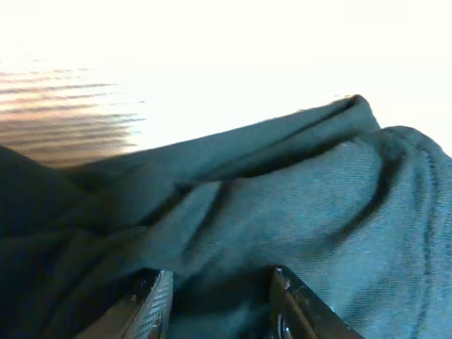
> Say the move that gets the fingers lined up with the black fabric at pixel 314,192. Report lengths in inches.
Translate 1.5 inches right and 0.4 inches up.
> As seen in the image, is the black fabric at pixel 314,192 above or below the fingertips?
The black fabric at pixel 314,192 appears above the fingertips in the image.
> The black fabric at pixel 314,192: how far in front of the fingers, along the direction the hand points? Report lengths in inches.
About 1.4 inches along the axis.
